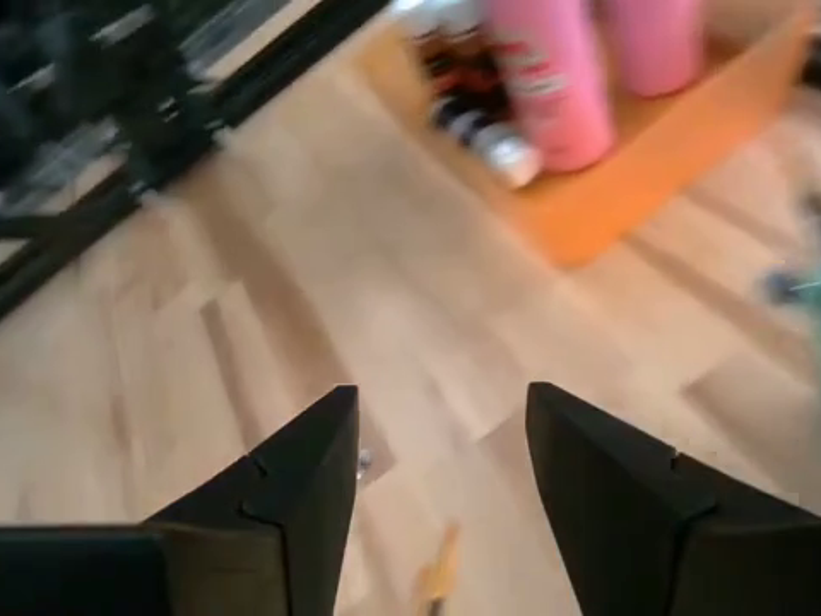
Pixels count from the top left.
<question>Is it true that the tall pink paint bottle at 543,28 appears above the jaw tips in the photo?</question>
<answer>Yes</answer>
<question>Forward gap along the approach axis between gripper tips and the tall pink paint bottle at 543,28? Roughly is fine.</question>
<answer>22cm</answer>
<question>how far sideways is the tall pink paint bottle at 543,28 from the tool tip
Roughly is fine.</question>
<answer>Right: 6cm</answer>
